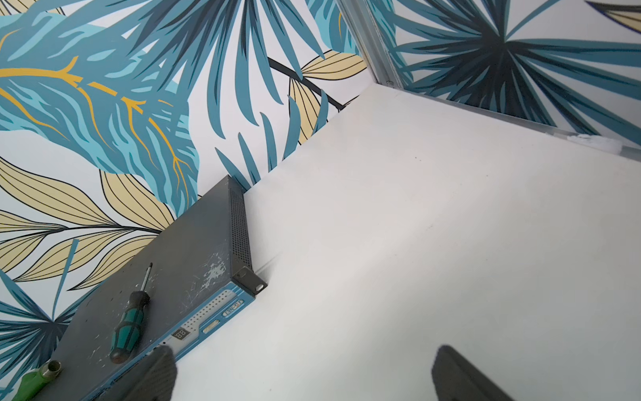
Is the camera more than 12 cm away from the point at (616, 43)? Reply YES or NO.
YES

